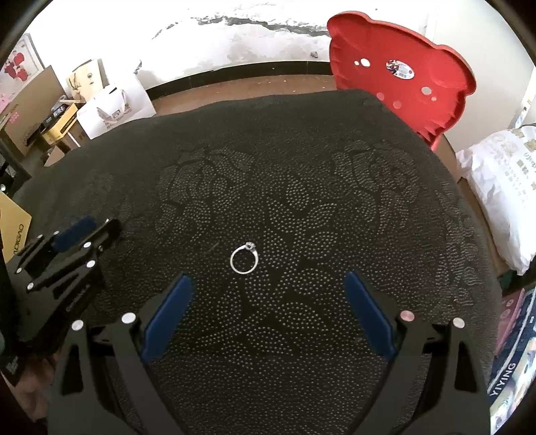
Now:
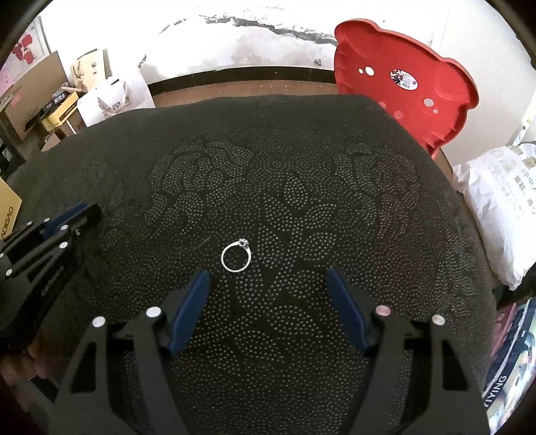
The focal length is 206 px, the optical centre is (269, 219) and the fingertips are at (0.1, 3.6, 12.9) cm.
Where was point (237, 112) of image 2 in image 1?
[236, 117]
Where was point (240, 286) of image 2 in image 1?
[249, 287]
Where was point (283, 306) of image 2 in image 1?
[290, 302]
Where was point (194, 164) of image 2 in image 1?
[198, 172]
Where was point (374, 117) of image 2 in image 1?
[370, 113]
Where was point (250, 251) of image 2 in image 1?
[257, 253]
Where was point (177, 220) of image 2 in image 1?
[187, 228]
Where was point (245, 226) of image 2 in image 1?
[250, 229]
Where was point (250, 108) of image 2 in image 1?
[248, 112]
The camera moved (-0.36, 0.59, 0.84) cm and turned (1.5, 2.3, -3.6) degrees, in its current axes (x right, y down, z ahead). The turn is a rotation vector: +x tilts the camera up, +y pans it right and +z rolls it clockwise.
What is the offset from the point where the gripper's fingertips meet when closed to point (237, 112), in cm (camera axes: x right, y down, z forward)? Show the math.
In image 1: (236, 117)
Lens distortion: too large to triangulate
Depth ~ 20.7 cm
Right of the camera ~ -3.5 cm
Down from the camera ~ -12.0 cm
From the fingertips = (right, down, depth) - fingertips = (-3.5, -12.0, 20.7) - (0.1, 3.6, 12.9) = (-3.6, -15.6, 7.8) cm
Would the fingertips close on that exact spot? no
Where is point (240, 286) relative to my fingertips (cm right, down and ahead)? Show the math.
In image 1: (249, 287)
Lens distortion: small
With the camera's turn undone = (249, 287) rotated by (-1.5, -2.3, 3.6) degrees = (236, 292)
Parallax in y = 292 - 286 = 6 px, too small to triangulate
Depth ~ 12.0 cm
Right of the camera ~ -1.8 cm
Down from the camera ~ 4.1 cm
From the fingertips = (right, down, depth) - fingertips = (-1.8, 4.1, 12.0) - (0.1, 3.6, 12.9) = (-1.9, 0.5, -0.9) cm
Would the fingertips close on that exact spot? yes
